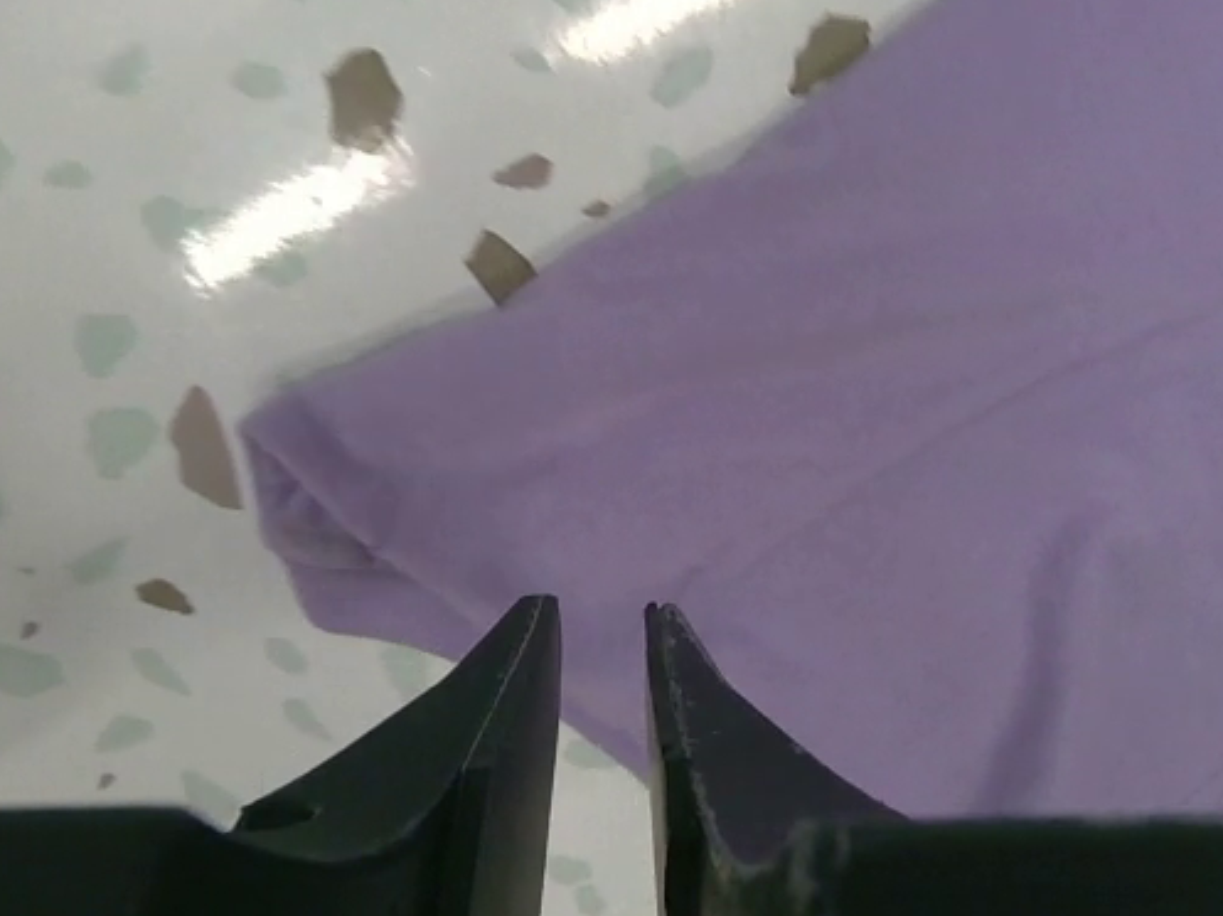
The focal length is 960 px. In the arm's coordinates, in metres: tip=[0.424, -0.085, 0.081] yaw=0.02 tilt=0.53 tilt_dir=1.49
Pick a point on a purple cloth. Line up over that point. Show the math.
Purple cloth: at (1000, 407)
Where the gripper would land: (594, 476)
Offset right in the picture ≈ 0.091 m
Offset up in the picture ≈ 0.014 m
Picture right, in the arm's axes = (cos(yaw), sin(yaw)) = (cos(0.02), sin(0.02)) = (1.000, 0.020)
Picture up, in the arm's axes = (-sin(yaw), cos(yaw)) = (-0.020, 1.000)
Move = offset right * picture right + offset up * picture up = 0.091 * (1.000, 0.020) + 0.014 * (-0.020, 1.000) = (0.091, 0.016) m
Target = tip + move = (0.424, -0.085) + (0.091, 0.016) = (0.515, -0.069) m
Distance to move = sqrt(0.091^2 + 0.016^2) = 0.092 m
Lined up before moving (within 0.02 m)? 0.092 >= 0.02, so no
